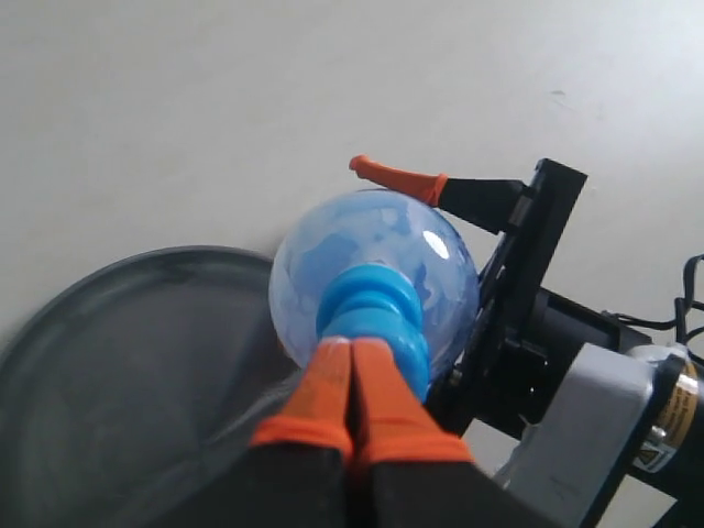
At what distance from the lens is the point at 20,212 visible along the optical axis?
0.352 m

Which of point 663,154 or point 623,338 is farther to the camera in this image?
point 663,154

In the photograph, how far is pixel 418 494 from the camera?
0.216ft

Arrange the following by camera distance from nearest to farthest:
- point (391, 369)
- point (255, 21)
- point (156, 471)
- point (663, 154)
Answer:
point (391, 369), point (156, 471), point (255, 21), point (663, 154)

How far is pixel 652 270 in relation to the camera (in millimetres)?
443

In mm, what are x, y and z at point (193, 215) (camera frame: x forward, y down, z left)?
(374, -17, 108)

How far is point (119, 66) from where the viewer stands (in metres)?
0.381

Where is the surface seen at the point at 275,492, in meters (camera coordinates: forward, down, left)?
(0.064, 0.030, 0.009)

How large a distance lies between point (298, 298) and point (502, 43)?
350 millimetres

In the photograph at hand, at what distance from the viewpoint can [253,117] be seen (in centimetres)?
39.5

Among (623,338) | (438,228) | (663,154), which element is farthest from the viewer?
(663,154)

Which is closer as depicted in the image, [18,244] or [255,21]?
[18,244]

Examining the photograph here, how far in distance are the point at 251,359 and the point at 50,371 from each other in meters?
0.121

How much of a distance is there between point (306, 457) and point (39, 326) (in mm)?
315

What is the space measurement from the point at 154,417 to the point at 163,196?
5.71 inches

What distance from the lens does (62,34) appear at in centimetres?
37.7

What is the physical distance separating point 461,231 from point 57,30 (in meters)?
0.320

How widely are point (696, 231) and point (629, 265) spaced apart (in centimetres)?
7.3

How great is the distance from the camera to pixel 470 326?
20.5 cm

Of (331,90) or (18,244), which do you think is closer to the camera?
(18,244)

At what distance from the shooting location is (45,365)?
0.335 metres

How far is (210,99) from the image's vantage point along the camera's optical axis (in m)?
0.391

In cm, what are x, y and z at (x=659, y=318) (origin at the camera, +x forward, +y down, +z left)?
(43.7, 6.3, -24.7)
